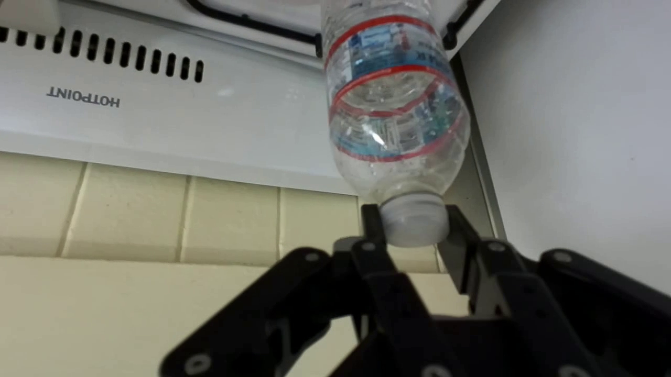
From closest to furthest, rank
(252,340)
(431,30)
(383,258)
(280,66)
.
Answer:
1. (252,340)
2. (383,258)
3. (431,30)
4. (280,66)

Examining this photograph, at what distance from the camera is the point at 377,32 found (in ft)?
0.582

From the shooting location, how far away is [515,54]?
14.32 inches

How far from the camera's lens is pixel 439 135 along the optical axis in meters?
0.164

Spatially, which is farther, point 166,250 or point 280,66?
point 280,66

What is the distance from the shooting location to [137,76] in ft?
0.985

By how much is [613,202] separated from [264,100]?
0.924 feet

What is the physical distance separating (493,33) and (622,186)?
8.03 inches

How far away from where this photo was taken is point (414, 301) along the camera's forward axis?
0.092 meters

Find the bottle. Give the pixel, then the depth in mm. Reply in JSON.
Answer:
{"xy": [396, 110], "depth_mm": 166}

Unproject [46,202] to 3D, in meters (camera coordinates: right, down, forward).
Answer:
(-0.230, 0.010, 0.304)

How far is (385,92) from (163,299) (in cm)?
23.0

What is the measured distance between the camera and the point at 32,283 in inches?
10.48

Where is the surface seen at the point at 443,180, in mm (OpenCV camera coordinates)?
(46, -4, 168)

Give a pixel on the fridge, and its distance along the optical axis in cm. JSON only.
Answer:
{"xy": [592, 131], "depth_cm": 29.0}

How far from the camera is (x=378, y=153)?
0.545 ft

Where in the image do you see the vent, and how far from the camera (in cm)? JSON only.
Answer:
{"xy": [108, 49], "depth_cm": 30.0}

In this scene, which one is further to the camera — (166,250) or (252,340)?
(166,250)

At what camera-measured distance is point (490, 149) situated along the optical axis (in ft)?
1.274

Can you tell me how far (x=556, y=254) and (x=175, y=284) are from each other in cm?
26.7
